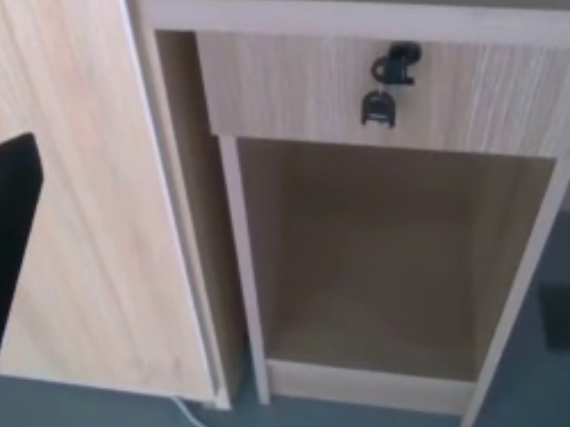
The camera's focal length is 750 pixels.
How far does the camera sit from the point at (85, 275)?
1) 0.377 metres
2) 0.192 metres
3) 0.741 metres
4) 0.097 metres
3) 0.741 metres
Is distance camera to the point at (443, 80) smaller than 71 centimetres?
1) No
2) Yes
2) Yes
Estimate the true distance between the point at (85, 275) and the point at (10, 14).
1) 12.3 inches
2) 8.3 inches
1) 12.3 inches
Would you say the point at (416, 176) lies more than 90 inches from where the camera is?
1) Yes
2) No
2) No
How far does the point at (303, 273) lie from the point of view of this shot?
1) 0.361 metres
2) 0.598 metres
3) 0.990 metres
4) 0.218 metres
3) 0.990 metres
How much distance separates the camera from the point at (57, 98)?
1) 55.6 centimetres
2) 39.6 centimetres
1) 55.6 centimetres
